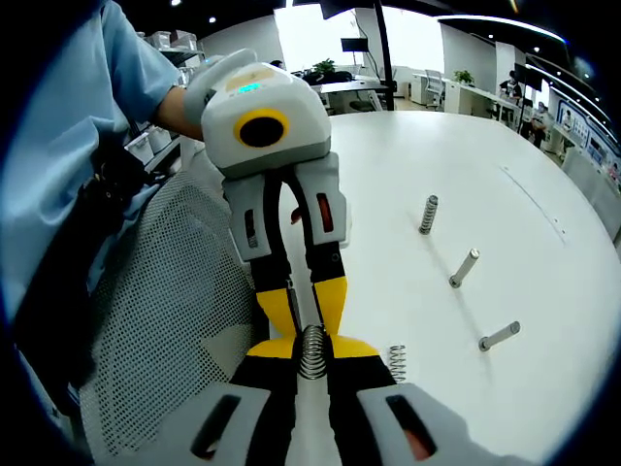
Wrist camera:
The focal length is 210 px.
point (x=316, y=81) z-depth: 157.4 cm
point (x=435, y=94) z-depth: 267.1 cm
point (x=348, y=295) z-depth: 21.5 cm
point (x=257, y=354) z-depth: 7.7 cm
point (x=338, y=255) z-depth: 12.4 cm
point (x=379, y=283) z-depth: 21.7 cm
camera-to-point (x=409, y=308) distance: 19.1 cm
